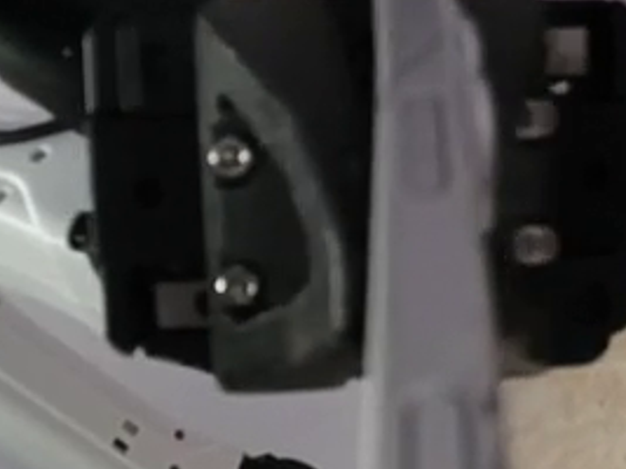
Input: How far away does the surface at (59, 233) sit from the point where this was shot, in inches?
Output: The depth is 14.1 in.
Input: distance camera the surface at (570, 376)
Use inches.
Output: Its depth is about 27.0 in.
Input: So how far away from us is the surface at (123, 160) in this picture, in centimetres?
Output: It's roughly 21.2 cm from the lens.
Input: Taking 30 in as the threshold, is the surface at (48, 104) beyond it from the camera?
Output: no
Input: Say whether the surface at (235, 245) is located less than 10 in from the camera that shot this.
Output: yes
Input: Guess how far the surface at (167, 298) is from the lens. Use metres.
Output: 0.220 m.
